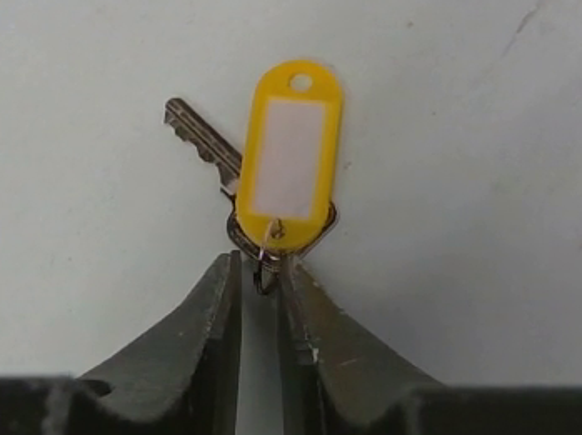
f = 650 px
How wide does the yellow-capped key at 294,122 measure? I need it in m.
about 0.022 m
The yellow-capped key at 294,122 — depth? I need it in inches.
about 6.4 in
